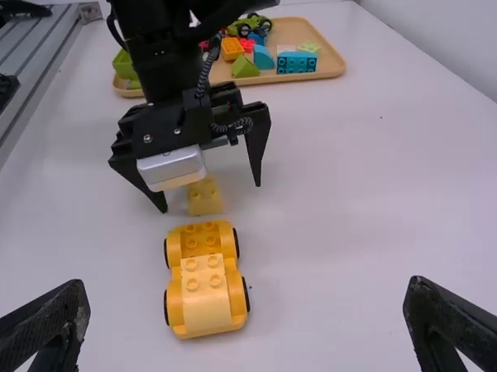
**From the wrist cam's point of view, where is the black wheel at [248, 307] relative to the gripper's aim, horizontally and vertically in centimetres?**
0.1 cm to the right and 11.8 cm down, then it's aligned.

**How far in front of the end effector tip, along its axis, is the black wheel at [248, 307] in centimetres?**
Estimated 10.2 cm.

